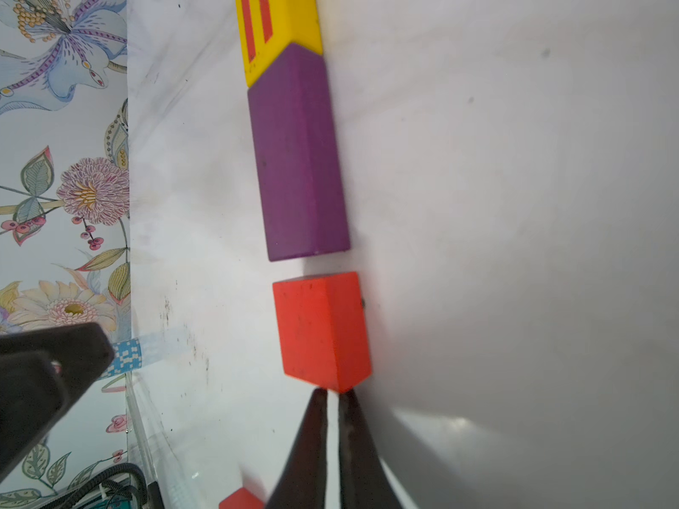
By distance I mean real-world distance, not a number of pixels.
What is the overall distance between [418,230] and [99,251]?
1.655 feet

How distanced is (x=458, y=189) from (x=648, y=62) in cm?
3.1

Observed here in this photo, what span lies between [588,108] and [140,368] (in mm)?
506

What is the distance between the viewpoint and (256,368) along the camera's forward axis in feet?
0.469

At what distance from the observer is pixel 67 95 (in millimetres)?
319

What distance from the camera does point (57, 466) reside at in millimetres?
511

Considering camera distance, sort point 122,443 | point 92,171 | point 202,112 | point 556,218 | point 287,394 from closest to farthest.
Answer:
point 556,218
point 287,394
point 202,112
point 92,171
point 122,443

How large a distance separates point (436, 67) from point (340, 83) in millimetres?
32

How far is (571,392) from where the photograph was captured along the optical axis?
0.055 m

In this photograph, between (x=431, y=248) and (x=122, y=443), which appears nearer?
(x=431, y=248)

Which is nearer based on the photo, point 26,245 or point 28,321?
point 26,245

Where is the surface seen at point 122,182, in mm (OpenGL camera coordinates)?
(-308, 96, -391)

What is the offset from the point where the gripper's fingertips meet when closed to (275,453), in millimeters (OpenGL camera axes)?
(-29, -42, -42)

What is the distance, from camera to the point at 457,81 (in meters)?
0.061

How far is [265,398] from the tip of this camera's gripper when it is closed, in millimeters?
59

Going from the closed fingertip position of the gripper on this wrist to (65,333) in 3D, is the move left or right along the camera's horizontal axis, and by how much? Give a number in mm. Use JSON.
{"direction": "left", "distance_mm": 82}

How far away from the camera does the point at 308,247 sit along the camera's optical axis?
82mm

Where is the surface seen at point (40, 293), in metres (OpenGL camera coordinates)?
(-0.418, -0.051, -0.384)

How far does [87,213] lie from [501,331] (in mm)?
503

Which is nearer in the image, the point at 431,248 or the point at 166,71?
the point at 431,248

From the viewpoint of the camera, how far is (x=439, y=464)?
7.7cm

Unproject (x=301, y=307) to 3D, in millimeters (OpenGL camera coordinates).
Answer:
(-12, -14, -85)

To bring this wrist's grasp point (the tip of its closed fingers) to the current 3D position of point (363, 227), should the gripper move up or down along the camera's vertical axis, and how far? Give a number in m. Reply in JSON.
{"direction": "up", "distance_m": 0.055}

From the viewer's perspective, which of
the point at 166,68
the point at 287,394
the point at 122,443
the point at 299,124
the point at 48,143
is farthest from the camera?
the point at 122,443

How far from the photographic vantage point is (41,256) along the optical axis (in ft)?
1.206

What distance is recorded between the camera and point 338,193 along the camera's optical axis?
8.5 centimetres
